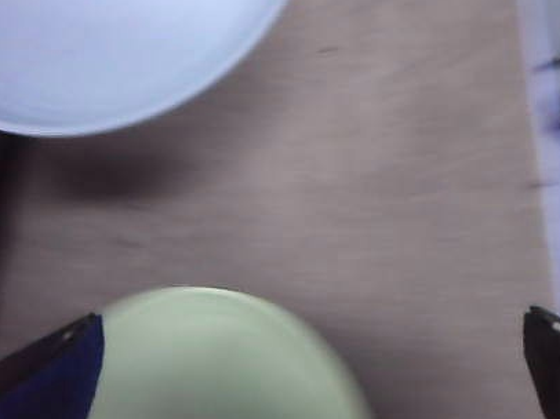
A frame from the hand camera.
**Question:** For the spot at pixel 291,66 and the spot at pixel 138,396, whose distance to the camera is larger?
**Answer:** The spot at pixel 291,66

**Question:** Quick one: depth of the spot at pixel 79,277? Roughly is fine.
**Answer:** 41 centimeters

**Question:** Is it more than 28 centimeters from the camera to the spot at pixel 417,18?
**Answer:** Yes

**Question:** what depth is the spot at pixel 305,106 at
Roughly is fine.
**Answer:** 40 centimeters

**Question:** What's the 3D distance the spot at pixel 4,210 to the spot at pixel 291,66? Roughly is fine.
**Answer:** 22 centimeters

**Question:** In this picture, how far from the camera is the spot at pixel 4,210? Roughly is fine.
**Answer:** 45 centimeters

**Question:** What's the camera's distance to the spot at pixel 533,179? Roughly is fine.
**Answer:** 34 centimeters

**Question:** dist the spot at pixel 138,396 to the spot at pixel 305,106? Roughly is fine.
**Answer:** 20 centimeters

